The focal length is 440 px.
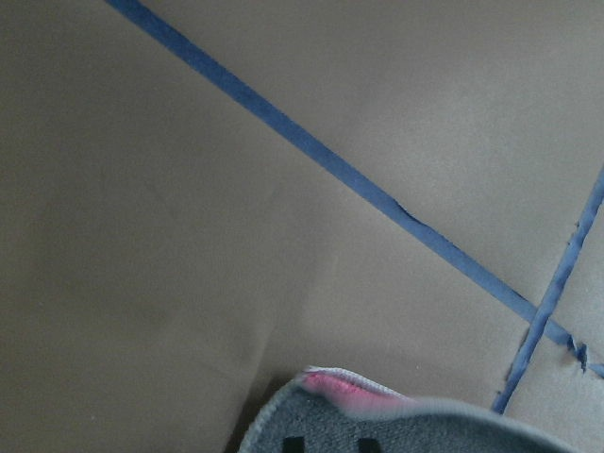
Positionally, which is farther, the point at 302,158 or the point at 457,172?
the point at 457,172

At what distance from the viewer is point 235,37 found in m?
0.218

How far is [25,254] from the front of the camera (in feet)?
0.605

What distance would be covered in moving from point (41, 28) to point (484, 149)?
233 millimetres

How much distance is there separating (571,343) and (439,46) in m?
0.191

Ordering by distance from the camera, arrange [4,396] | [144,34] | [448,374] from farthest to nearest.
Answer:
[448,374]
[144,34]
[4,396]

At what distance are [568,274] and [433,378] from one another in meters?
0.109

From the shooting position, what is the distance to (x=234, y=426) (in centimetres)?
20.2

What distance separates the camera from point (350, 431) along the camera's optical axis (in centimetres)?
21.3

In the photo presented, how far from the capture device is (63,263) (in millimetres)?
188

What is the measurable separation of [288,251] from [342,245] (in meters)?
0.028

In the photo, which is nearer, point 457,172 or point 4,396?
point 4,396

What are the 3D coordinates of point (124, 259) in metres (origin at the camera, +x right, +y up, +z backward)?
(-0.079, -0.013, -0.195)

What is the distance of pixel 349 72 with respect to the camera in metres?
0.234

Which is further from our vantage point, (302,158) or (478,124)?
(478,124)

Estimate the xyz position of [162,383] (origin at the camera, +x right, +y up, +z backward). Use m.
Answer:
(-0.062, -0.069, -0.195)

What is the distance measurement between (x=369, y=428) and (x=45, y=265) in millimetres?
167

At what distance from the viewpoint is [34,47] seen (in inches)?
7.57

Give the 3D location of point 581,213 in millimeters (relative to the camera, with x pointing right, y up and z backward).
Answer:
(172, 9, -270)

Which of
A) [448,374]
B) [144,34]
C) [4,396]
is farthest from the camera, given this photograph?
[448,374]

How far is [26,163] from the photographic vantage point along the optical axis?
0.615 ft

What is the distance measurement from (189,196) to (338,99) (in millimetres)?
93

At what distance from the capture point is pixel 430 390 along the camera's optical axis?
0.231 meters
